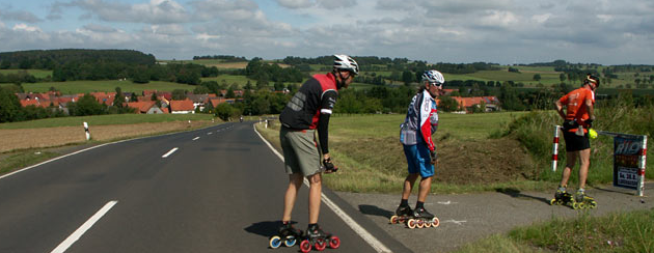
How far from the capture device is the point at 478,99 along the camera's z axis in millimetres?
80610

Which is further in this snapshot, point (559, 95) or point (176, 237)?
point (559, 95)

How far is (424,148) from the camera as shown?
5.84m

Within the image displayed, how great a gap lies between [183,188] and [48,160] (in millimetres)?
6847

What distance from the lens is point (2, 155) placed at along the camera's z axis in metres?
16.0

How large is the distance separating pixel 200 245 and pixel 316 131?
1.64 metres

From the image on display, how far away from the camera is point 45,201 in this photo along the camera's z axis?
7.23m

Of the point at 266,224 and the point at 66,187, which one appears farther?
the point at 66,187

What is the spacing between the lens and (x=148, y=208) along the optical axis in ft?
22.0

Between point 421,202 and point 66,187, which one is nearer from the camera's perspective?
point 421,202

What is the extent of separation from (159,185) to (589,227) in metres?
6.69

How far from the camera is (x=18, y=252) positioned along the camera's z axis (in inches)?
184

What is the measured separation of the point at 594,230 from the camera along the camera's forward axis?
17.5 ft

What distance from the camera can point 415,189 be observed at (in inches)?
324

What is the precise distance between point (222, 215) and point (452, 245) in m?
2.93

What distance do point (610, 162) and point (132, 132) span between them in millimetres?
37520

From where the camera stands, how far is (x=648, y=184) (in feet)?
28.9

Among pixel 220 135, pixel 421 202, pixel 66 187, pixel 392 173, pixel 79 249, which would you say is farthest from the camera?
pixel 220 135

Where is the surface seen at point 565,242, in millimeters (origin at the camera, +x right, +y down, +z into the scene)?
(2323, 1130, 5032)

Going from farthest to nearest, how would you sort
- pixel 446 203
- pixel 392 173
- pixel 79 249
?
pixel 392 173 > pixel 446 203 > pixel 79 249

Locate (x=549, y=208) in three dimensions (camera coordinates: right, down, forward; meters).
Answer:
(2.99, 1.11, 6.91)

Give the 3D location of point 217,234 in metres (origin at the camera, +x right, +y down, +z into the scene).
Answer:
(-1.20, 1.19, 5.43)

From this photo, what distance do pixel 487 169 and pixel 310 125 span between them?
6.42 metres
